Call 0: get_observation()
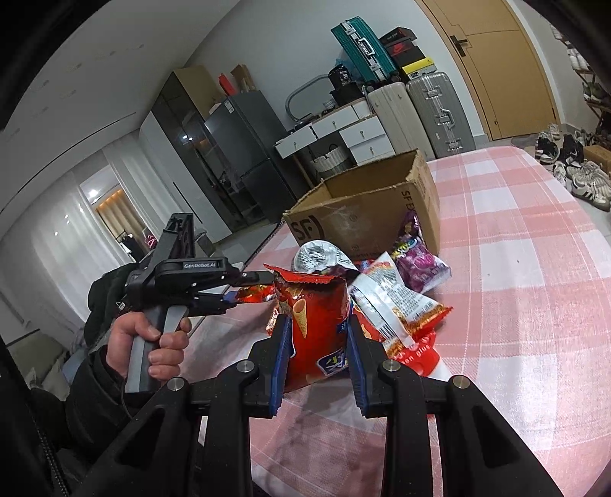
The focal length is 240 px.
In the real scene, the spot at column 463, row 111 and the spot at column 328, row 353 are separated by 1.83 metres, point to point.
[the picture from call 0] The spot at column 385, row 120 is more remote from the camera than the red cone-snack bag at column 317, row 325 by 1.35 metres.
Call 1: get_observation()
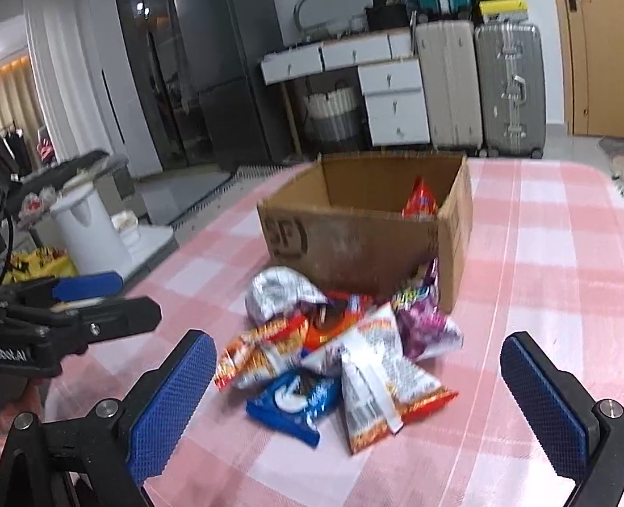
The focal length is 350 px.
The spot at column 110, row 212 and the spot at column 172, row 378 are 1.43 metres apart.
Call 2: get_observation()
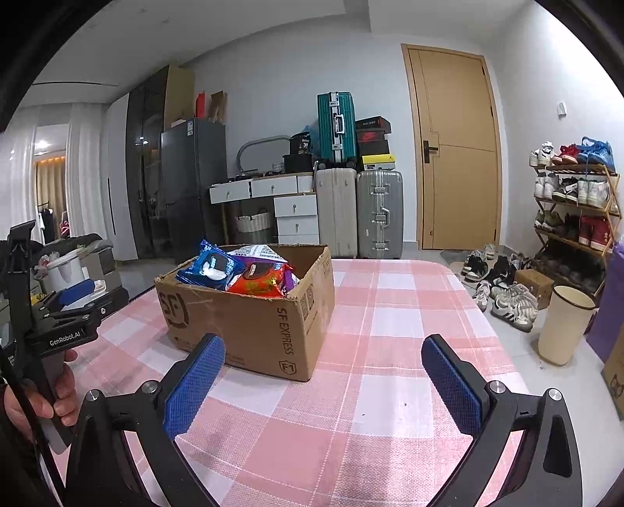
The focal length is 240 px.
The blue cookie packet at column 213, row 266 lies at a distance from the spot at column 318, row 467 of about 0.22 metres.
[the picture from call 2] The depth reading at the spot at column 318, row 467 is 0.13 metres.
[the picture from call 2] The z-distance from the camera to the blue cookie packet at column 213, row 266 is 0.24 metres.
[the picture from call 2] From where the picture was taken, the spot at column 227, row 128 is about 2.10 metres away.
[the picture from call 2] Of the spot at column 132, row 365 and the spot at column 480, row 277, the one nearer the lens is the spot at column 132, row 365.
